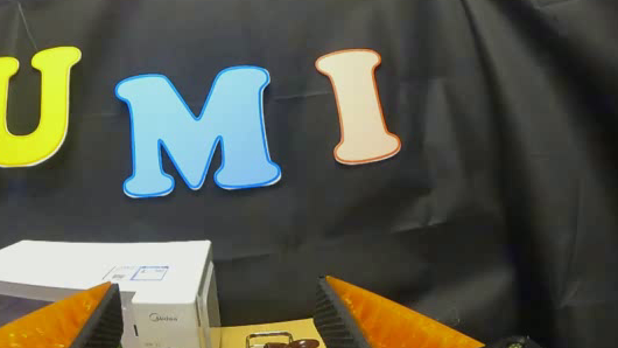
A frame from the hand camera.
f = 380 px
The microwave located at (176, 338) and the surface at (364, 273) are 0.544 m apart.
Measured in 3D, the distance from the surface at (225, 69) to the surface at (15, 150) is 0.539 m.
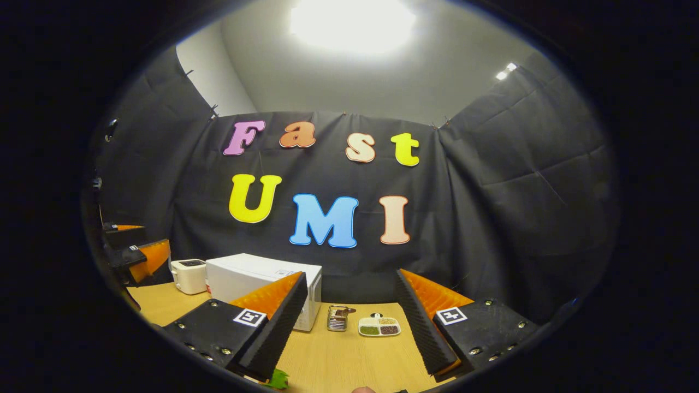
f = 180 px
The small metal container located at (337, 318) and the surface at (436, 270) are 0.625 m apart.
Measured in 3D, the distance from the microwave oven located at (256, 281) to the surface at (466, 118) is 1.363 m.
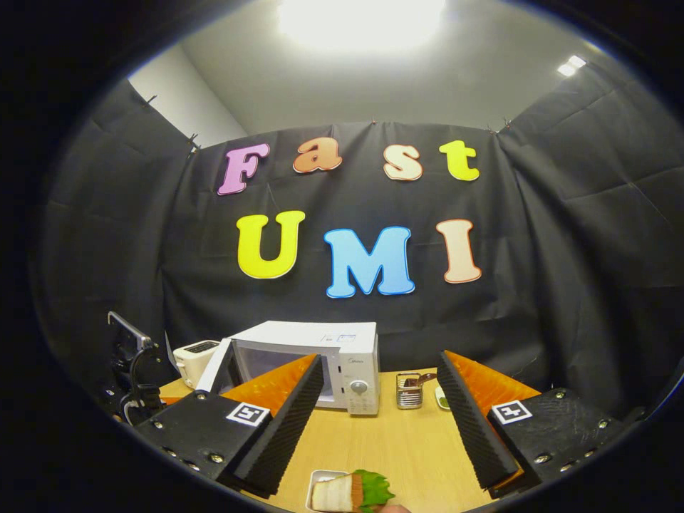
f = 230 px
The microwave oven located at (360, 372) and the surface at (226, 192) are 1.057 m apart.
Measured in 3D, the distance from the surface at (553, 298) to the surface at (356, 252) is 0.837 m.
